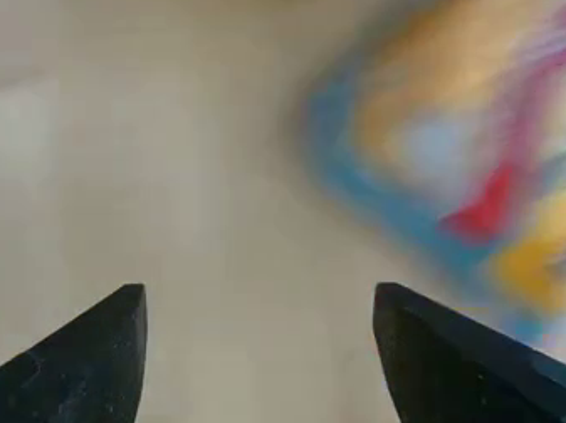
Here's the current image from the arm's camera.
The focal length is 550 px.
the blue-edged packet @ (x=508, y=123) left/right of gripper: right
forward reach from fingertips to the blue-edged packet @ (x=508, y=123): 106 mm
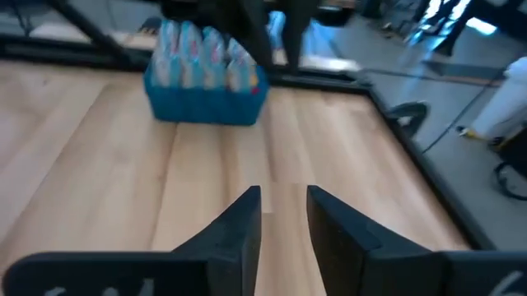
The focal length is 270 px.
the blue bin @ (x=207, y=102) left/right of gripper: left
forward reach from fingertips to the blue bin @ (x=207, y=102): 302 mm
